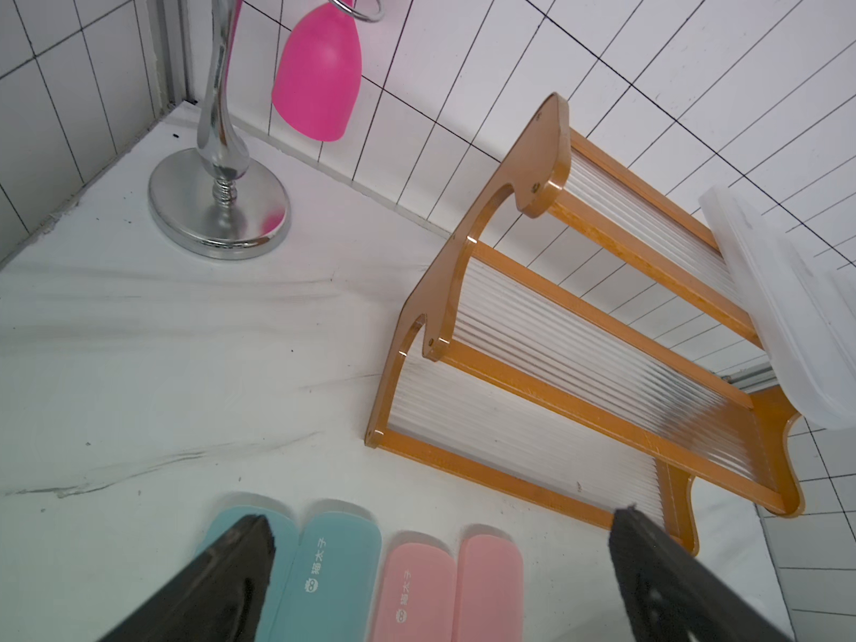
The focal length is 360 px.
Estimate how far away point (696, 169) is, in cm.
48.8
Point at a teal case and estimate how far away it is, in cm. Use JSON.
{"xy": [329, 591], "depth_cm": 30.9}
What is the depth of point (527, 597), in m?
0.403
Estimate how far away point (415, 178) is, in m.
0.554
